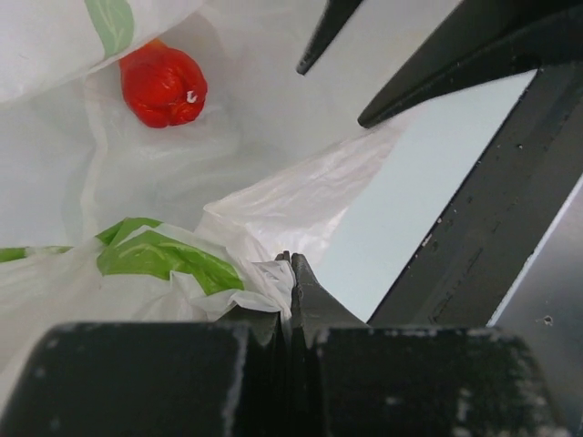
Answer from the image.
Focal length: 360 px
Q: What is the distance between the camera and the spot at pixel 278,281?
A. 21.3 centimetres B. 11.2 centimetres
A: B
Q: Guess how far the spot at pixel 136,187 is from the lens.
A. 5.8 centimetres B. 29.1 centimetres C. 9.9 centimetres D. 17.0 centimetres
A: B
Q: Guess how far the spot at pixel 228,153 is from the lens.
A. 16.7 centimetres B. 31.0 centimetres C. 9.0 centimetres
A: B
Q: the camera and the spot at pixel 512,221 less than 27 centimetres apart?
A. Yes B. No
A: B
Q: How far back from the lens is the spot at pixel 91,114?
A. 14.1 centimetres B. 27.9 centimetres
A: B
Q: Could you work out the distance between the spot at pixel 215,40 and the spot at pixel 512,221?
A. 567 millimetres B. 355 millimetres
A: B
